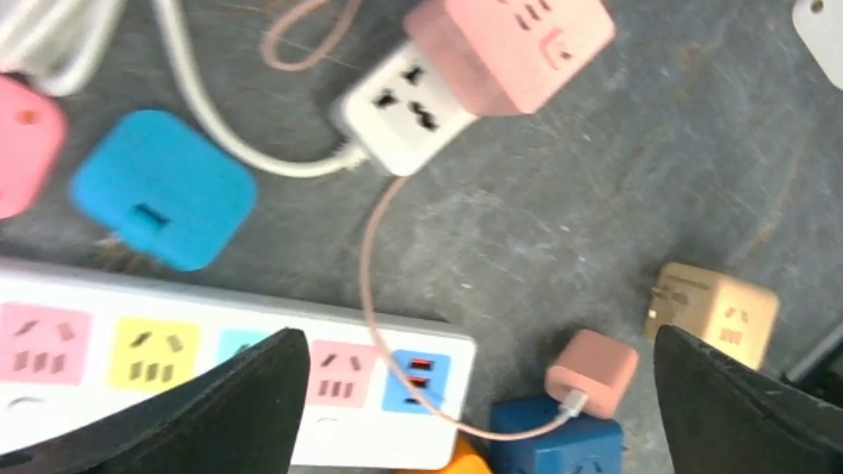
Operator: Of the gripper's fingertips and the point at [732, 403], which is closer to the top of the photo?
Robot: the gripper's fingertips
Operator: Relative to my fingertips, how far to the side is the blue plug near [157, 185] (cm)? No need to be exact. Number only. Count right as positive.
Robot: -14
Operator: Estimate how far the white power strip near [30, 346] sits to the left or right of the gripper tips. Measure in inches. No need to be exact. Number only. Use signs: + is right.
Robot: -7
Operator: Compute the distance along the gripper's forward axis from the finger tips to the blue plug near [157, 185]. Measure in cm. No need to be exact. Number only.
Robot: 12
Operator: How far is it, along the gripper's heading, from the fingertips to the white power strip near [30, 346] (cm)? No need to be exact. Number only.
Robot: 5
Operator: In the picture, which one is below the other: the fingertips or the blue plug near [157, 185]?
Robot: the fingertips
